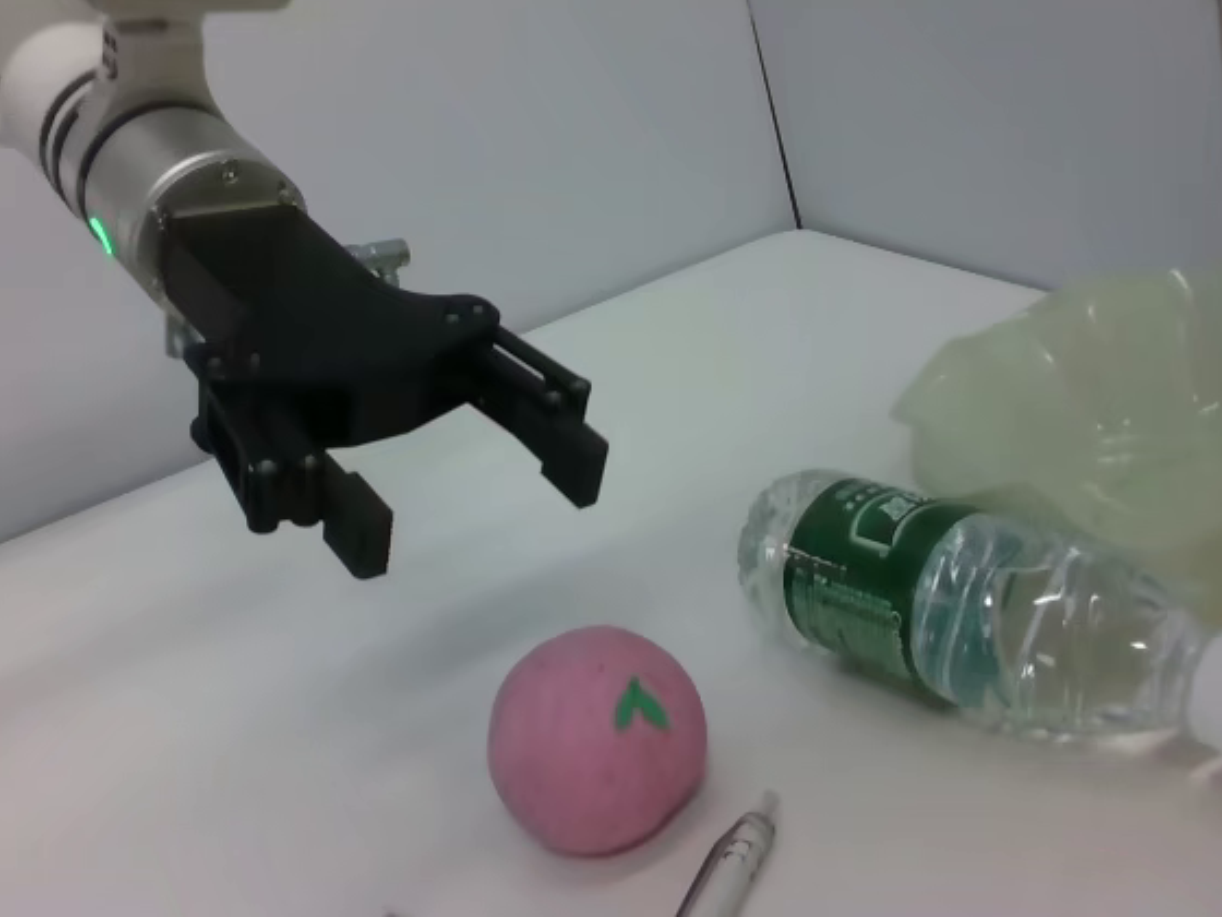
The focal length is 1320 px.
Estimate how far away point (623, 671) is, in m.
0.400
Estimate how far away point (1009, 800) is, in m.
0.382
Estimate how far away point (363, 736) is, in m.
0.506
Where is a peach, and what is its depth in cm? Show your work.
Position in the image: (596, 739)
Opposite edges: (516, 819), (675, 660)
Apparent size = sqrt((675 - 516)**2 + (819 - 660)**2) = 225 px
True size ~ 6.8 cm
Depth = focal length * true size / apparent size = 1320 * 6.8 / 225 = 39.9 cm
